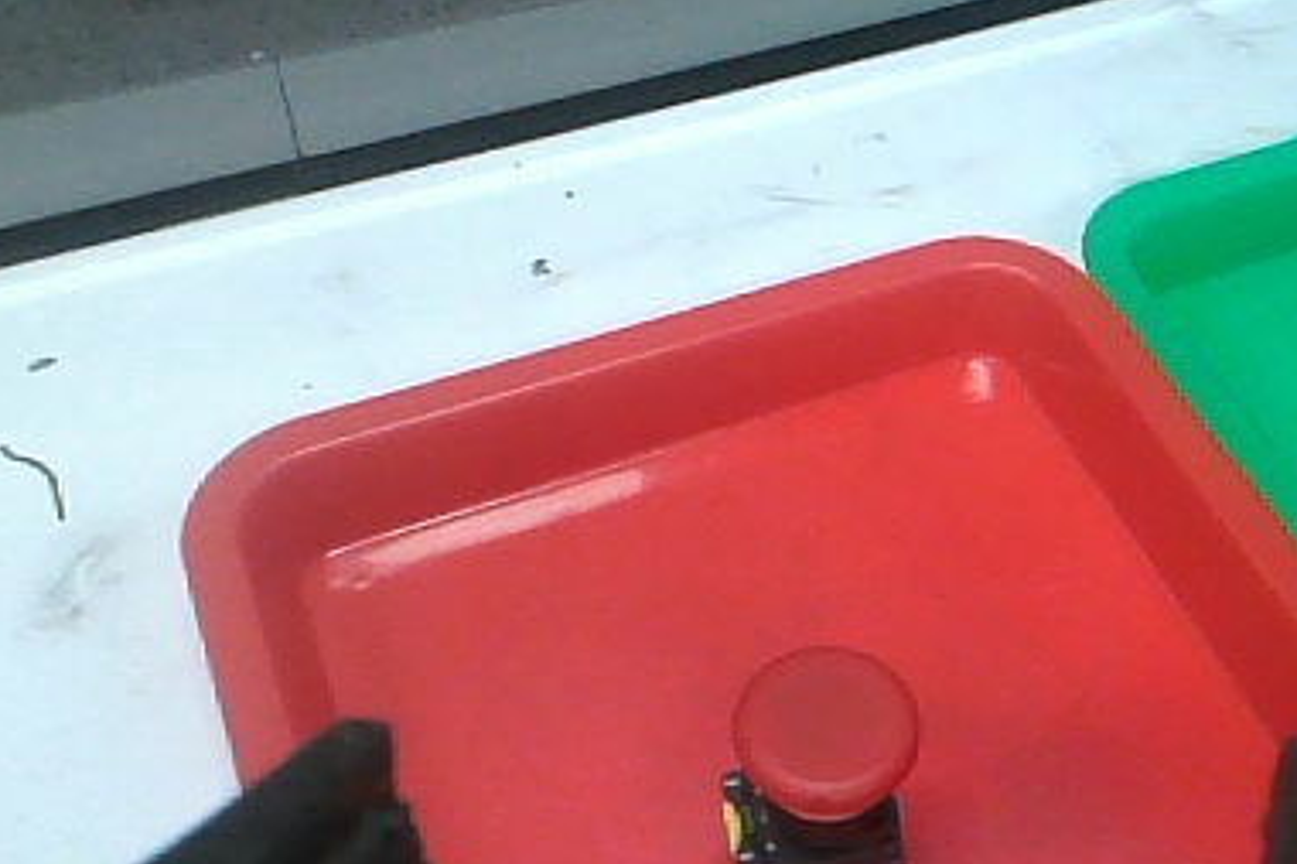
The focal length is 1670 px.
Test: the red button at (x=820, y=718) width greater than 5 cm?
no
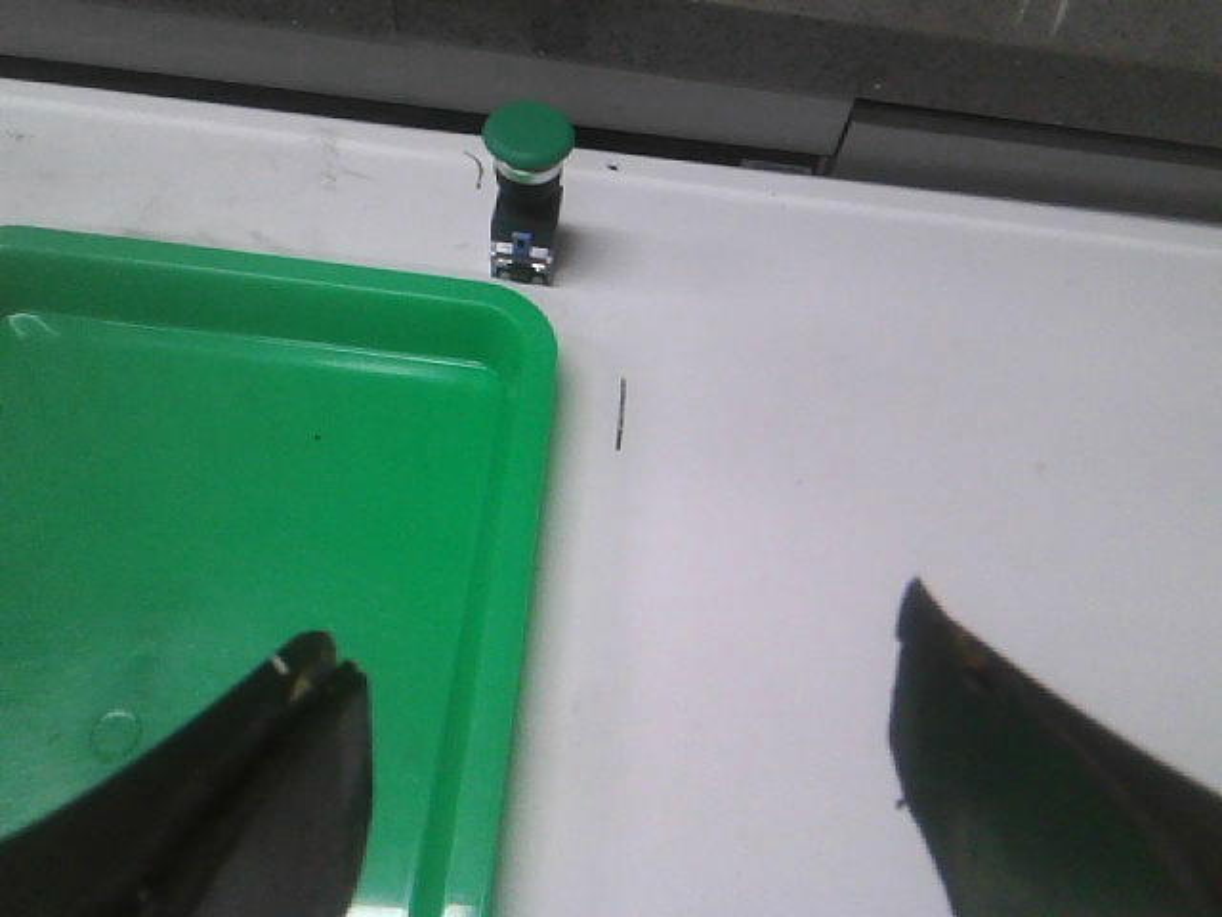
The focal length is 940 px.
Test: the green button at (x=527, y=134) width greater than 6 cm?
no
